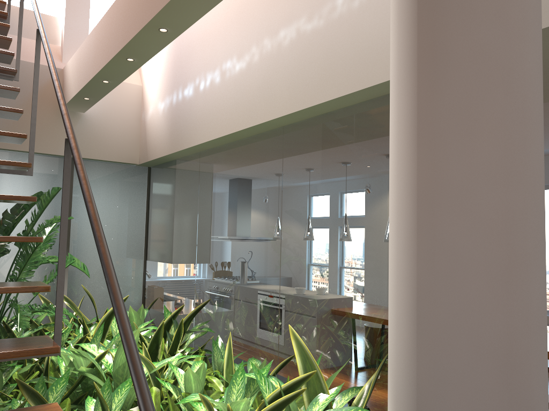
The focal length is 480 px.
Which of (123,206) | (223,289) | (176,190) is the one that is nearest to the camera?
(223,289)

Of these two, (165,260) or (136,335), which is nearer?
(136,335)

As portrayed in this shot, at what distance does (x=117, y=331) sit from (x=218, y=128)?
5.54 ft

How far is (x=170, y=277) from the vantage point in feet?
14.4

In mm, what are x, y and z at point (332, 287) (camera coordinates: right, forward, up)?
(316, 2606, -451)

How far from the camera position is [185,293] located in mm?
4117

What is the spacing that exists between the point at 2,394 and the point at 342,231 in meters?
1.96

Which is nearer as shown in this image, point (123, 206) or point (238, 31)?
point (238, 31)

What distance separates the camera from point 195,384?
2.35 m

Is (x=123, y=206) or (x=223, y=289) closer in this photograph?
(x=223, y=289)

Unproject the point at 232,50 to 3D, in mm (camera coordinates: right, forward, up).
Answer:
(-296, 3386, 1105)

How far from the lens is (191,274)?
4049mm

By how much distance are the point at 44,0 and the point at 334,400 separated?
18.8 ft

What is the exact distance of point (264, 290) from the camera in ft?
10.3

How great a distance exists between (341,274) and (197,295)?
68.4 inches

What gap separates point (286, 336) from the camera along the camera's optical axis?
2.91 meters

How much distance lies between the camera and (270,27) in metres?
3.01

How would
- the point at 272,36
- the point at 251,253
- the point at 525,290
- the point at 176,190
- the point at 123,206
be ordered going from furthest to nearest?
the point at 123,206, the point at 176,190, the point at 251,253, the point at 272,36, the point at 525,290

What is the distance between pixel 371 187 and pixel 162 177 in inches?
111

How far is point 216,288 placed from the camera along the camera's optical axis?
3664 mm

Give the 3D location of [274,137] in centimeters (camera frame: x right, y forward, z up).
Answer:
(0, 316, 45)

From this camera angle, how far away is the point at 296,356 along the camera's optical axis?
6.55ft

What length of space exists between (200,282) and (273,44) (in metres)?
1.98
